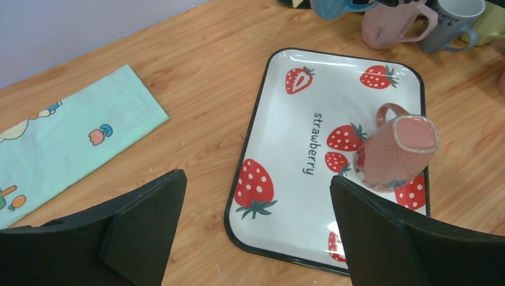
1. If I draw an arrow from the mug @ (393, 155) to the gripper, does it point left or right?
Left.
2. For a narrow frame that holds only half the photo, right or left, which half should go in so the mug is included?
Right.
